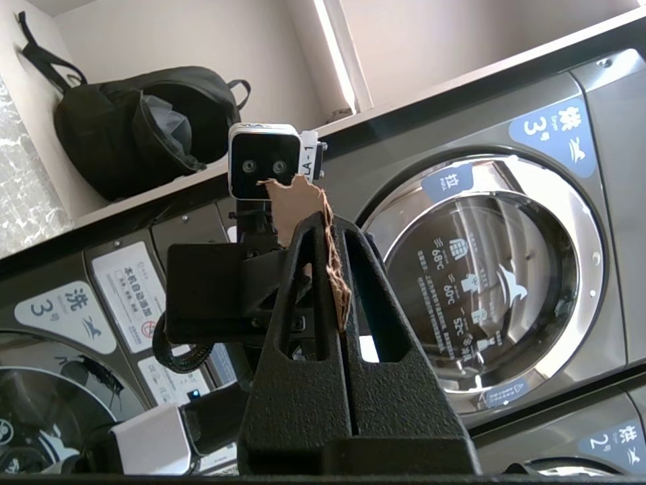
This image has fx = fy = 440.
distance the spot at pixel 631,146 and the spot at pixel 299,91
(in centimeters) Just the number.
68.8
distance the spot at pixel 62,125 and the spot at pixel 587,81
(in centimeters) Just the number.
97.8
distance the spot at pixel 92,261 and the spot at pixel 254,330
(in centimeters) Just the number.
66.4
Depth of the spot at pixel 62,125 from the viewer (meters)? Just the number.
0.821
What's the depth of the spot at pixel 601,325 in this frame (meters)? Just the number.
0.909
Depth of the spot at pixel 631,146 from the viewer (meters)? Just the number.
0.842
